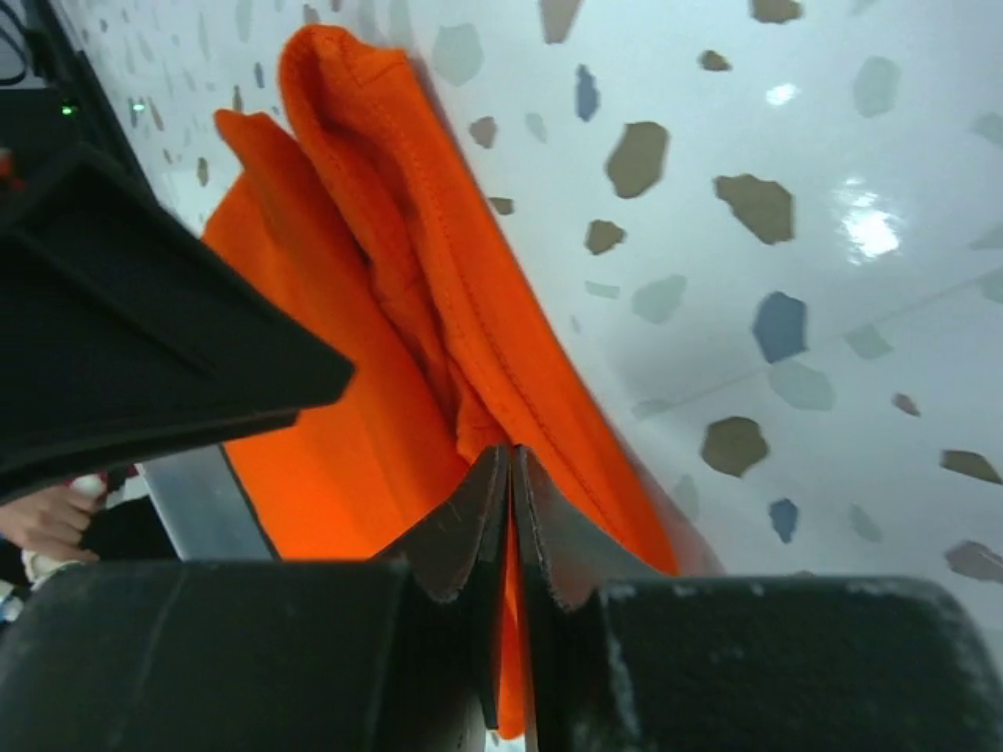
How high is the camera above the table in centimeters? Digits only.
12.5
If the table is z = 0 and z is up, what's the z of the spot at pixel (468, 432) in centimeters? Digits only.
1.6
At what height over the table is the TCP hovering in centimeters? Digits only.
3.8
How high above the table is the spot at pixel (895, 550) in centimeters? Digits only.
0.0
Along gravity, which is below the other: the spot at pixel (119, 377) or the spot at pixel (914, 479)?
spot at pixel (914, 479)
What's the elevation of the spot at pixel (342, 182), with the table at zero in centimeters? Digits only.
2.3
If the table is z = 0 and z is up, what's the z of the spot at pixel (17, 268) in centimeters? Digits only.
11.1
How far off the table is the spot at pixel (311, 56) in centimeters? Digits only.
2.2
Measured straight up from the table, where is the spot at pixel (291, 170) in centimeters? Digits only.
2.8
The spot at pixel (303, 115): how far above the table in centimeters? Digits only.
2.7
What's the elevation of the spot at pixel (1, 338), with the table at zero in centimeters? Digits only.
11.8
